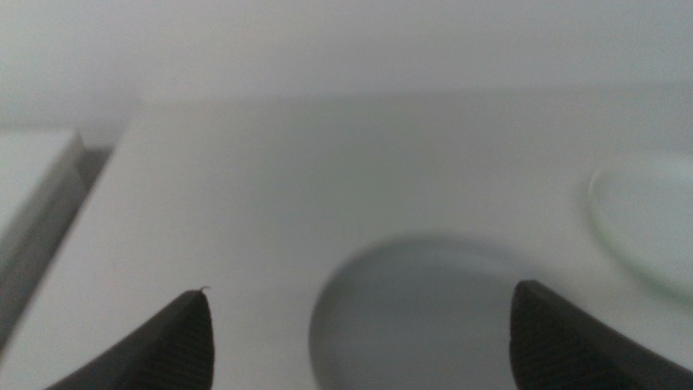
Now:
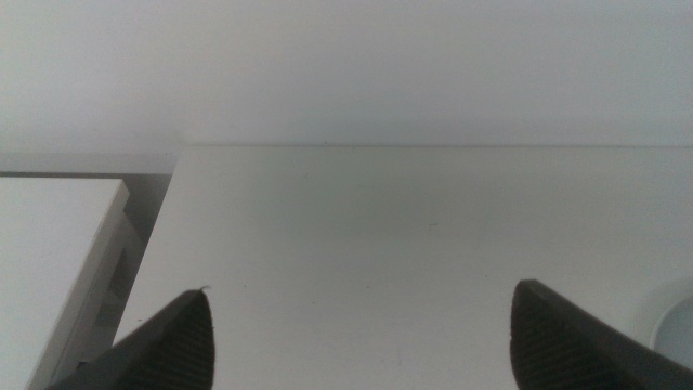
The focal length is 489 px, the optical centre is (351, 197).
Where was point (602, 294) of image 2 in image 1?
[540, 176]
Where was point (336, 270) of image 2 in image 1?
[286, 177]
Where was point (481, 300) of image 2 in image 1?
[428, 187]
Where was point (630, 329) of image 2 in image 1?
[570, 196]
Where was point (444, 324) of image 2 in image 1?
[395, 205]
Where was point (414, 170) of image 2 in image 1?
[358, 112]
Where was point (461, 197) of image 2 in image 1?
[403, 126]
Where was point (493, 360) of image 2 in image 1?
[444, 225]
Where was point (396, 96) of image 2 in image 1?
[336, 42]
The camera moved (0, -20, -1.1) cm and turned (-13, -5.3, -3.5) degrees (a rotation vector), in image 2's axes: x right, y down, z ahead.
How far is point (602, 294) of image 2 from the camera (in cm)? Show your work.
Same point in image 1: (540, 176)
Lens distortion: small
With the camera's turn undone = (540, 176) rotated by (13, 5.3, 3.5) degrees = (607, 73)
Parallax in y = 73 - 294 = -221 px
Pixels from centre = 73 - 197 = -124 px
Depth = (focal length * move down - pixels from centre * move ahead) / parallax = (489 * (-20) - (-124) * (-1.1)) / (-221) = (-9780 - 136.4) / (-221) = -9916.4 / (-221) = 44.9 cm
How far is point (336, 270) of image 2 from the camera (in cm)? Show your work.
Same point in image 1: (286, 177)
Lens distortion: small
With the camera's turn undone = (286, 177) rotated by (13, 5.3, 3.5) degrees = (335, 61)
Parallax in y = 61 - 270 = -209 px
Pixels from centre = 61 - 197 = -136 px
Depth = (focal length * move down - pixels from centre * move ahead) / parallax = (489 * (-20) - (-136) * (-1.1)) / (-209) = (-9780 - 149.6) / (-209) = -9929.6 / (-209) = 47.5 cm
